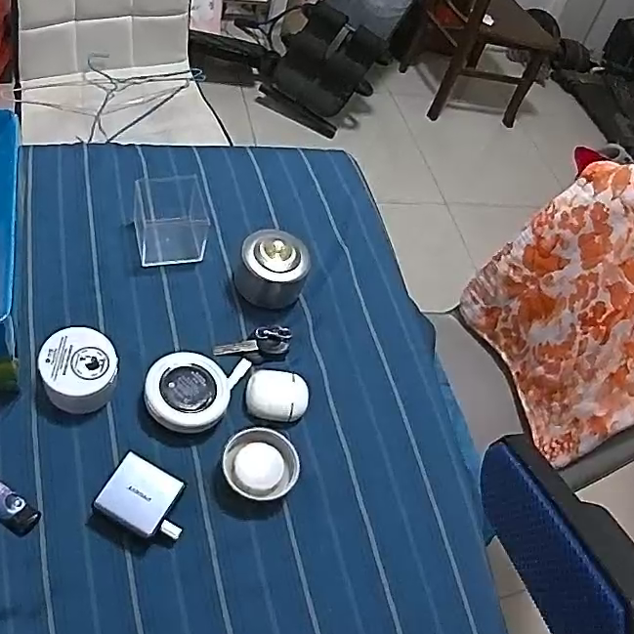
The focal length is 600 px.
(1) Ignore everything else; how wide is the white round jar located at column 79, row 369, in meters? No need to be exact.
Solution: 0.07 meters
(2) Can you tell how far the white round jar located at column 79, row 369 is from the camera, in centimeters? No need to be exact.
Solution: 48 centimeters
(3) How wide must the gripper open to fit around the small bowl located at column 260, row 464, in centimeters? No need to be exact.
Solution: 6 centimeters
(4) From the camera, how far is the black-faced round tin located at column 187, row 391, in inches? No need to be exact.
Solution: 19 inches
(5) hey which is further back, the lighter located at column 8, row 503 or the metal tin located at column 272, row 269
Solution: The metal tin
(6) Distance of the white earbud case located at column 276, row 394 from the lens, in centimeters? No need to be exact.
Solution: 51 centimeters
